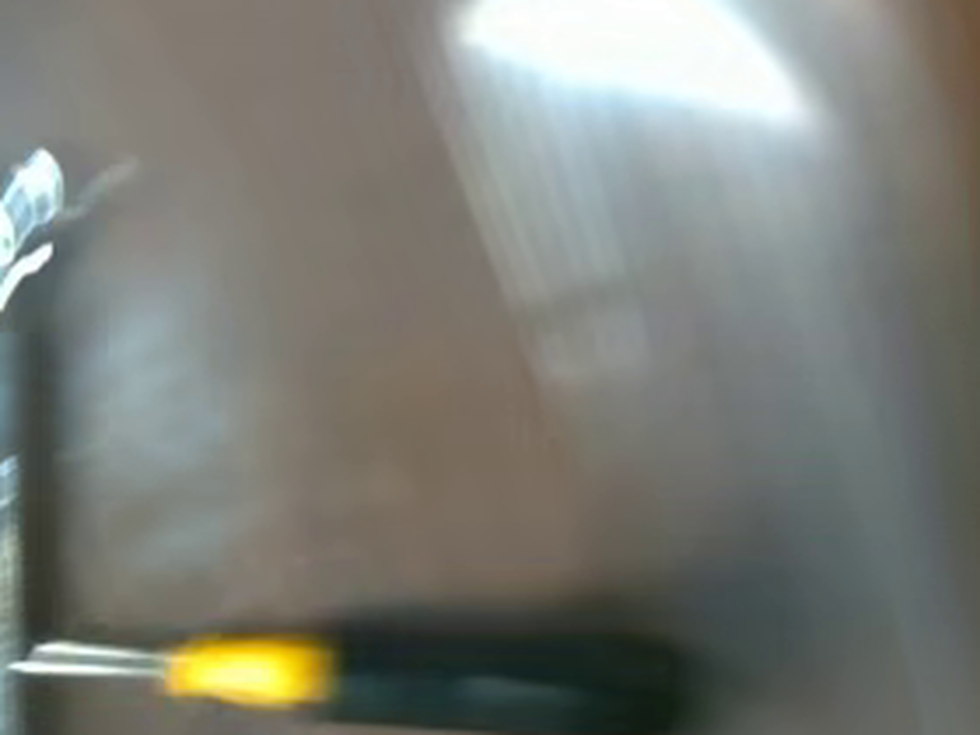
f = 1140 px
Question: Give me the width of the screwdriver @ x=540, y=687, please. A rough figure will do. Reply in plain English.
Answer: Best guess: 2 cm.

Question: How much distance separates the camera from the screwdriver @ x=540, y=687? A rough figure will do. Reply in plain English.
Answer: About 24 cm from the camera.

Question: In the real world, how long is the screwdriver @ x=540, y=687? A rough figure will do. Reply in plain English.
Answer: I'd say 14 cm.

